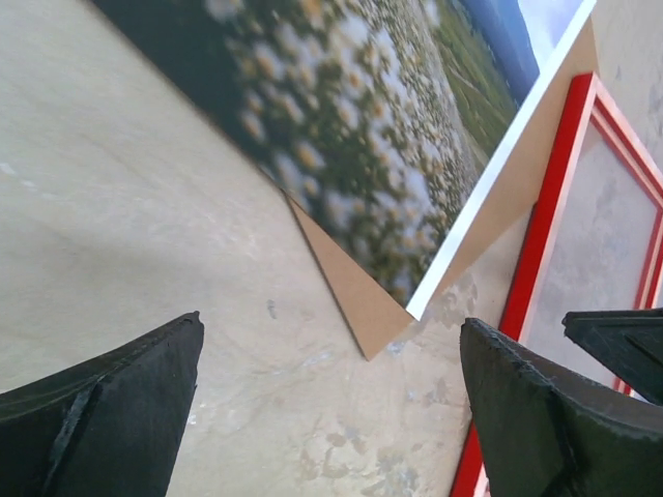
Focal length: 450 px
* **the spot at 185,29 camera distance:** 8.9 in.
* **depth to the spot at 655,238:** 23.9 in.
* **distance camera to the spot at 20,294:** 7.9 in.
